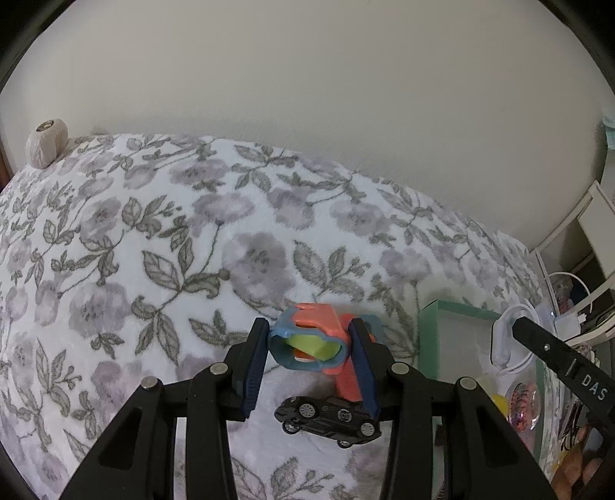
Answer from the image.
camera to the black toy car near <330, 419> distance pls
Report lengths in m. About 0.126m.
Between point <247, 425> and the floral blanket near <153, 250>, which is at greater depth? The floral blanket near <153, 250> is further away.
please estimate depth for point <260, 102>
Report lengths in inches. Estimated at 11.2in.
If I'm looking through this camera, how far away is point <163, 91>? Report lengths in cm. That's 26.3cm.
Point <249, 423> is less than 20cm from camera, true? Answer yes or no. yes
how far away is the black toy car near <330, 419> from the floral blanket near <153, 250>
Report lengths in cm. approx 20.8cm
